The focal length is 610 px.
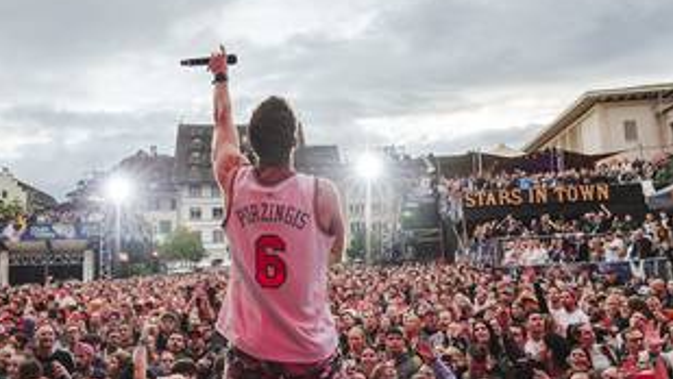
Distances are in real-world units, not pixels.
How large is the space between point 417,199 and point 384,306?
17814 millimetres

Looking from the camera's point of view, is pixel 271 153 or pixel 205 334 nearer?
pixel 271 153

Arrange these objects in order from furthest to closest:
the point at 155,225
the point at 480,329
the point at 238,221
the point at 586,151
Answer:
the point at 155,225
the point at 586,151
the point at 480,329
the point at 238,221

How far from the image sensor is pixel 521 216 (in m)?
27.4

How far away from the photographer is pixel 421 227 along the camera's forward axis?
31.9 m

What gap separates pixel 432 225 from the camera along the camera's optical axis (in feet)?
104

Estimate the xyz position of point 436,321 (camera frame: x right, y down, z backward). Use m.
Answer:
(1.77, 2.45, -11.39)

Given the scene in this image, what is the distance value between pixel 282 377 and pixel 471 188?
2838cm

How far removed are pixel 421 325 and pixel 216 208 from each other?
63.1 m

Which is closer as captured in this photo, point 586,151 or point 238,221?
point 238,221

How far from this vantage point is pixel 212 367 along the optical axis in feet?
30.1

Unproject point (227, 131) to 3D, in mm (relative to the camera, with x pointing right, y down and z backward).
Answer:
(-543, -274, -2915)

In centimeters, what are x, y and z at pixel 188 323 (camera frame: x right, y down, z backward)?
(-321, 288, -1260)

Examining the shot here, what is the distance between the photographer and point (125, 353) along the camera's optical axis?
872 cm

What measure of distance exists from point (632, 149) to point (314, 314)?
45577 mm

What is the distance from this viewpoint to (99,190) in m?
53.5

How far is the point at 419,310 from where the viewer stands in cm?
1275

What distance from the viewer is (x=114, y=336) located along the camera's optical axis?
11.4 metres

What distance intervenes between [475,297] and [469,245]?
11841 mm

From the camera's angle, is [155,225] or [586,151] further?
[155,225]

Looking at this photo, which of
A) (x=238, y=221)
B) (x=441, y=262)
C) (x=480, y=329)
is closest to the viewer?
(x=238, y=221)

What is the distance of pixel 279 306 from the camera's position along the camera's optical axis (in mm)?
2705

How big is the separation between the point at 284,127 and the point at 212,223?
7153 cm
